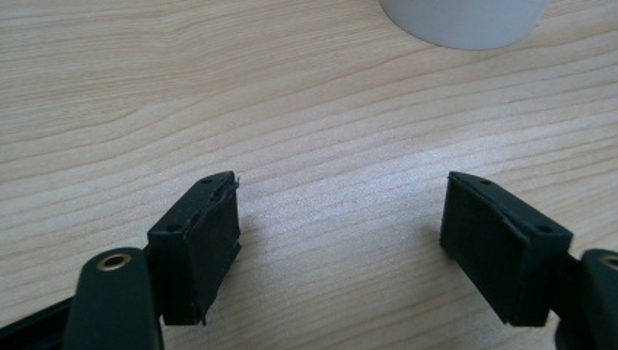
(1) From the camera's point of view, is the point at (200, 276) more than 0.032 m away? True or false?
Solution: True
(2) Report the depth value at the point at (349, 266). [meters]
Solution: Approximately 0.104 m
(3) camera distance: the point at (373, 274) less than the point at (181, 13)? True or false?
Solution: True
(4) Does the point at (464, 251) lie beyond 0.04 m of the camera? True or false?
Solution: True
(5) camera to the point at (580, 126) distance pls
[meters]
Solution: Approximately 0.130 m
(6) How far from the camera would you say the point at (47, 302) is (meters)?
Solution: Approximately 0.098 m
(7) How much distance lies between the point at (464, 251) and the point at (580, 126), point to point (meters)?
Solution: Approximately 0.095 m
